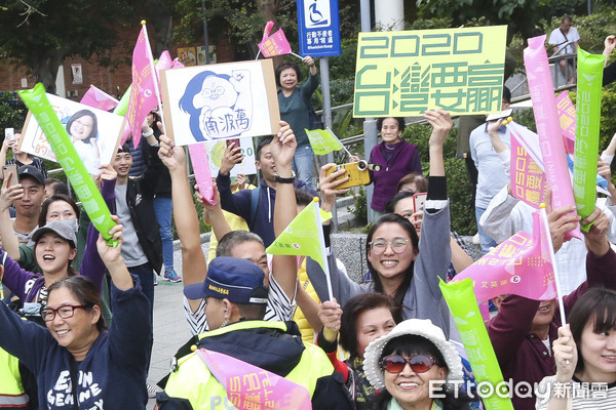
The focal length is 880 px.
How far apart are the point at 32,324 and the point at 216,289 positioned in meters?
1.07

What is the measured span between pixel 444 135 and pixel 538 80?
0.74 metres

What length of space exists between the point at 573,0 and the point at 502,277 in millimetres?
21382

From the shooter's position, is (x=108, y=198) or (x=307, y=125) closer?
(x=108, y=198)

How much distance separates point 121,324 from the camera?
12.3ft

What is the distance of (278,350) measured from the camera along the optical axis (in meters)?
3.22

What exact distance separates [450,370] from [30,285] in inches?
106

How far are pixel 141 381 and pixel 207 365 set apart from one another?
82 centimetres

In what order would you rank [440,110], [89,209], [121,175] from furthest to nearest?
[121,175] → [440,110] → [89,209]

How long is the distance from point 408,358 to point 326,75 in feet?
23.0

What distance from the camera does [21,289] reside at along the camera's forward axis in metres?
5.02

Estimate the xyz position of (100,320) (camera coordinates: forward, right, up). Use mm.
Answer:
(4059, -958, -532)

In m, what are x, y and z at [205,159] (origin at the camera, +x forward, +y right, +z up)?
(5.42, -0.63, 0.28)

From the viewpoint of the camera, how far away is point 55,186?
25.5ft

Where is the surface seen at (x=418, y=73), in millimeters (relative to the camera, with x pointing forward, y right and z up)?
(5098, 639, 763)

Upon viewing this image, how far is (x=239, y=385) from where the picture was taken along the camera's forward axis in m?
3.13

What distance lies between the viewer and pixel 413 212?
523cm

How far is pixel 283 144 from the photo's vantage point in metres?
4.62

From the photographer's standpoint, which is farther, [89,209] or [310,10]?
[310,10]

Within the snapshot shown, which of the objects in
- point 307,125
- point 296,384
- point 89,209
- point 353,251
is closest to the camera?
point 296,384

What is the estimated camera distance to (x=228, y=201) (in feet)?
20.2

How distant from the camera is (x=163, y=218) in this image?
967cm
